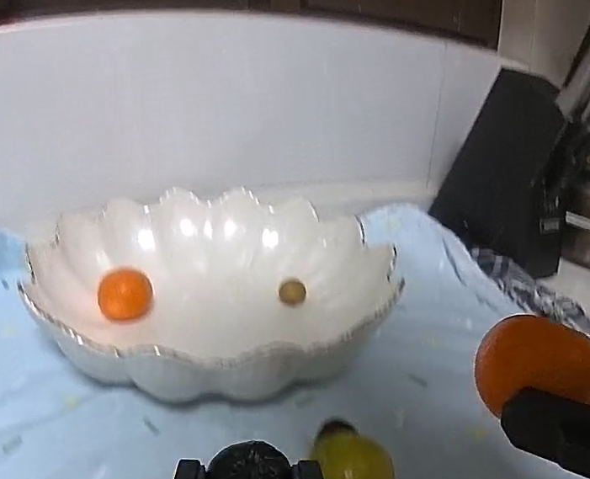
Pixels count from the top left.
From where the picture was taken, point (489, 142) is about 56.2 cm away.
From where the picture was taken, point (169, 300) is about 42.8 cm away.
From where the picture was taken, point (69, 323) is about 35.1 cm away.
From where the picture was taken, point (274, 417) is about 31.5 cm away.
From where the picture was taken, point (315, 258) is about 46.5 cm away.
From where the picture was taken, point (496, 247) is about 57.6 cm away.
